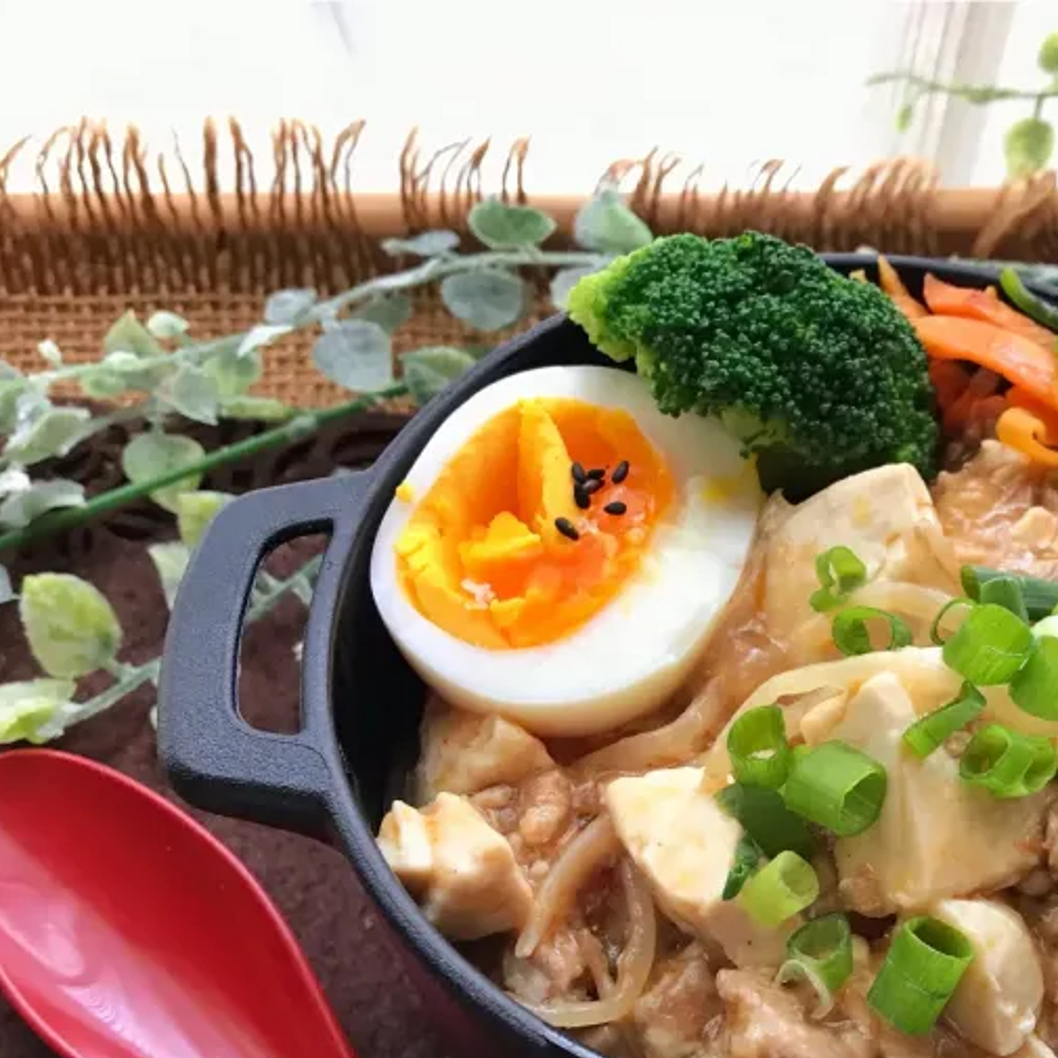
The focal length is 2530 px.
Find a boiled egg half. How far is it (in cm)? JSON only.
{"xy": [562, 549], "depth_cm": 34.4}
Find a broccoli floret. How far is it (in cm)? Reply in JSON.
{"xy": [767, 353], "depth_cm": 34.2}
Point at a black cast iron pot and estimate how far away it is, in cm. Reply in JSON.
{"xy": [474, 1010], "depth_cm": 30.4}
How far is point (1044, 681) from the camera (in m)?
0.315
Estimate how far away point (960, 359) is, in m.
0.368
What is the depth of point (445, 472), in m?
0.346
